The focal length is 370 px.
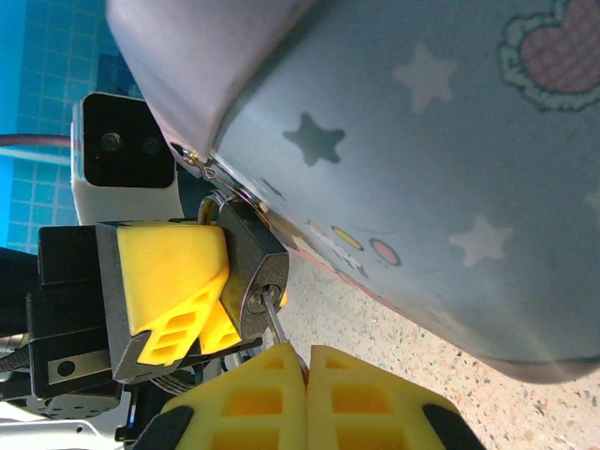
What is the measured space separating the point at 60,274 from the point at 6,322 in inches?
3.07

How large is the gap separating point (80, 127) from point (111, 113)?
14 mm

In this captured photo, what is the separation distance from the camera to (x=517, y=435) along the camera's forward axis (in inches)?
5.15

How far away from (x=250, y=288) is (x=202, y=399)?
0.04m

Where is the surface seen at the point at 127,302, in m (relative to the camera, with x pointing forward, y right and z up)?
(0.108, -0.051, -0.022)

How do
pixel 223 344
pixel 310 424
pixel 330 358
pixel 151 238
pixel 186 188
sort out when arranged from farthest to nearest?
pixel 186 188
pixel 223 344
pixel 151 238
pixel 330 358
pixel 310 424

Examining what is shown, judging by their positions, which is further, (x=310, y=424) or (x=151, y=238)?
(x=151, y=238)

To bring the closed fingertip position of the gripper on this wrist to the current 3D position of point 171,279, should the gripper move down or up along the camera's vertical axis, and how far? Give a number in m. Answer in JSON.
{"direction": "up", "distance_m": 0.020}

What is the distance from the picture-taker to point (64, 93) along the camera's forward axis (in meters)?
0.62

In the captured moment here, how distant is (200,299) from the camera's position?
111mm

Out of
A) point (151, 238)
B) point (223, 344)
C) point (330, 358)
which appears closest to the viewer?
point (330, 358)

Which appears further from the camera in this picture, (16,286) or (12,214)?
(12,214)

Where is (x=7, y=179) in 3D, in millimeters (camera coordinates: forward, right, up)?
(601, -486, 82)

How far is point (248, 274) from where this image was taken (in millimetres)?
101

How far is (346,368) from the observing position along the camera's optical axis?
7.7cm

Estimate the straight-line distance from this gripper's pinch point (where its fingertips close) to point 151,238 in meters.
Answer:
0.06

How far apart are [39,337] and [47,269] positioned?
26mm

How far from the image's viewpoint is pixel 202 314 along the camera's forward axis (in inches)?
4.63

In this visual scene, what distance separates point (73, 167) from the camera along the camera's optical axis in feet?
0.55

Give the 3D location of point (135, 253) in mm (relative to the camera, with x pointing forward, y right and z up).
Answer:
(111, -50, -8)

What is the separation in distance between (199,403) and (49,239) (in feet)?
0.40

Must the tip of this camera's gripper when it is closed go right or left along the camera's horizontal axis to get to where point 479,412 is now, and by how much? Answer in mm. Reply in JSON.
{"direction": "right", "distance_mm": 71}

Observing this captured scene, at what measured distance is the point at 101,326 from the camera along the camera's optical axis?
0.15 meters

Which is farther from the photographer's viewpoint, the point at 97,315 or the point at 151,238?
the point at 97,315

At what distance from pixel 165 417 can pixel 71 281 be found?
0.375 ft

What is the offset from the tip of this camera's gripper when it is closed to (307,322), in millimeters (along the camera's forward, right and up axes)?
(247, 5, -52)

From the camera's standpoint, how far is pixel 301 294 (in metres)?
0.37
